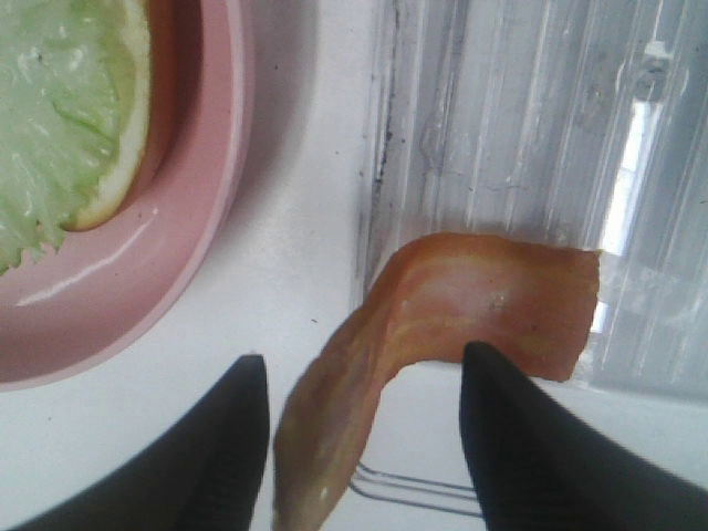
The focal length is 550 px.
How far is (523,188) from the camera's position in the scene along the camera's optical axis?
158 mm

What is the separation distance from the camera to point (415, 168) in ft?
0.53

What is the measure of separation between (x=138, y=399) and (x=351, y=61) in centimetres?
14.4

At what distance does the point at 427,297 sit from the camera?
0.16 m

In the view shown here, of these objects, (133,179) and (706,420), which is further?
(706,420)

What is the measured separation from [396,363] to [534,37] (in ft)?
0.31

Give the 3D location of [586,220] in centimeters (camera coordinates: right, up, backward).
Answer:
(6.6, 0.7, -15.8)

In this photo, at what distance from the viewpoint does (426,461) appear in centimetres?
19.9

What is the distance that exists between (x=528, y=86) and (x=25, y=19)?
125 mm

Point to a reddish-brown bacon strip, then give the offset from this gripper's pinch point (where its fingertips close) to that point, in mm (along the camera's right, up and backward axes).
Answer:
(487, 305), offset (39, 14, -41)

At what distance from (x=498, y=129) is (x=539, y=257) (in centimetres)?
3.7

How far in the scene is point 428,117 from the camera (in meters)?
0.15

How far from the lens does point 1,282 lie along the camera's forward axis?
190mm

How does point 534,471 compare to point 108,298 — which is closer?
point 534,471

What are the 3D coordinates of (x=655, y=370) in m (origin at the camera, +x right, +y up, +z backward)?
(0.091, -0.038, -0.169)

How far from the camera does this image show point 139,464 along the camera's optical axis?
0.08 metres

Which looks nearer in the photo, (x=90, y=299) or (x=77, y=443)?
(x=90, y=299)

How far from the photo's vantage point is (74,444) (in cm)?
21.8
